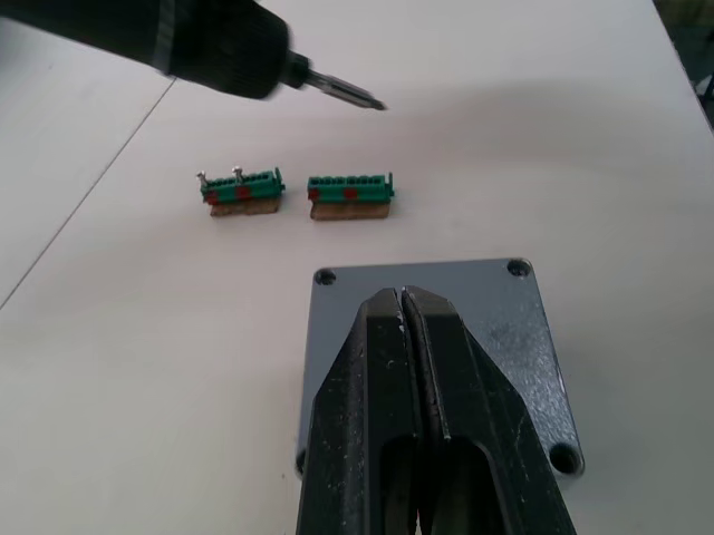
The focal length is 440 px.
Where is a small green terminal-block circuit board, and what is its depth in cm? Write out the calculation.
Pixel: (340, 197)
Endpoints: (309, 199), (393, 195)
Apparent size = √((393 − 309)² + (199 − 195)²) = 84 px
Actual size ≈ 4.3 cm
Depth = focal length × actual size / apparent size = 440 × 4.3 / 84 = 22.5 cm
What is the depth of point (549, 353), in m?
0.126
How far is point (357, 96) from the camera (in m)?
0.261
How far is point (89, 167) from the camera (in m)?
0.291
